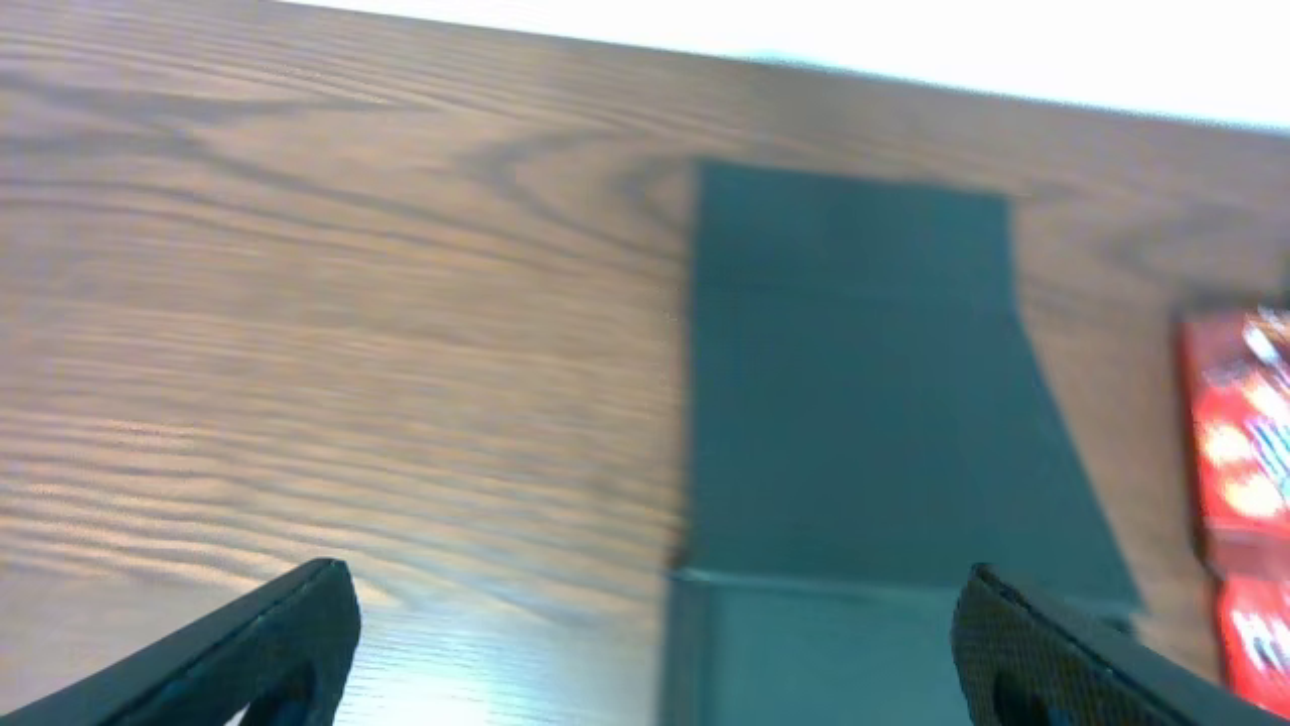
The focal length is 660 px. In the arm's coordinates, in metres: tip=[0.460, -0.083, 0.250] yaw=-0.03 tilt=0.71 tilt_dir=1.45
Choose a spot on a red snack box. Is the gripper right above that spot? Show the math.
Red snack box: pixel (1234, 341)
Spot straight below the gripper: (607, 546)
Offset right in the picture ≈ 0.344 m
Offset up in the picture ≈ 0.114 m
Picture right, in the arm's axes = (cos(yaw), sin(yaw)) = (cos(-0.03), sin(-0.03)) = (1.000, -0.030)
Picture up, in the arm's axes = (-sin(yaw), cos(yaw)) = (0.030, 1.000)
Move = offset right * picture right + offset up * picture up = 0.344 * (1.000, -0.030) + 0.114 * (0.030, 1.000) = (0.347, 0.104) m
Goal = tip + move = (0.460, -0.083) + (0.347, 0.104) = (0.807, 0.021) m
Length of the move = sqrt(0.347^2 + 0.104^2) = 0.362 m
Lined up (within 0.02 m)? 0.362 >= 0.02, so no
